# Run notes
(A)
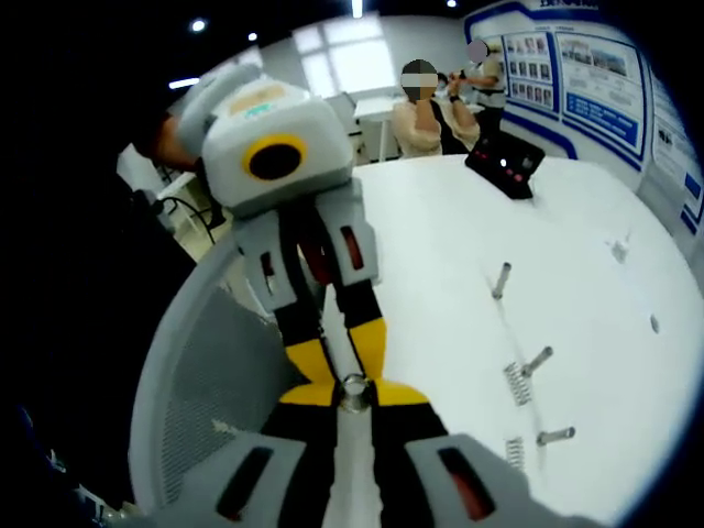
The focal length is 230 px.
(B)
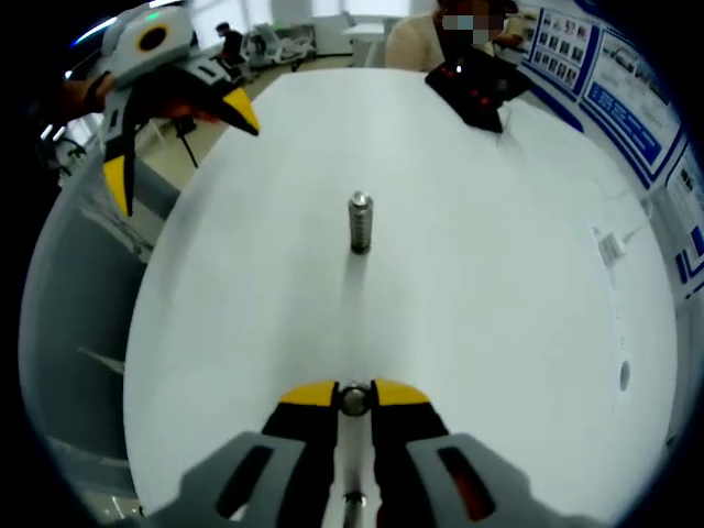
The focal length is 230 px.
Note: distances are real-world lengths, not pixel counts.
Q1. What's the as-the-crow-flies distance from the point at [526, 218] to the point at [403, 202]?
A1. 144 millimeters

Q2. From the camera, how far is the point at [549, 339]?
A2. 144 millimeters

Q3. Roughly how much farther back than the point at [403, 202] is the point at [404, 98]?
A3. 107 millimeters

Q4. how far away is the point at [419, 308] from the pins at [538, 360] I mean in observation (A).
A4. 165 millimeters

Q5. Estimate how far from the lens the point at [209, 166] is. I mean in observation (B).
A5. 246 millimeters

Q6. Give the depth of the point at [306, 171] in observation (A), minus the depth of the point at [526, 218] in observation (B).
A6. -101 millimeters

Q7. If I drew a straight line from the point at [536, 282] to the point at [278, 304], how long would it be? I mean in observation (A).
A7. 342 millimeters

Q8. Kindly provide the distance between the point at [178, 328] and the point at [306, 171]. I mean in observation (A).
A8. 205 millimeters

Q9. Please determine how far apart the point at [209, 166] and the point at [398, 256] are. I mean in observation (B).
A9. 278 millimeters

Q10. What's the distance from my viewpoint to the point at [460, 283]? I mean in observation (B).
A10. 170 millimeters

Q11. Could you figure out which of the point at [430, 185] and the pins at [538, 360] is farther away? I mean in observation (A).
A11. the point at [430, 185]

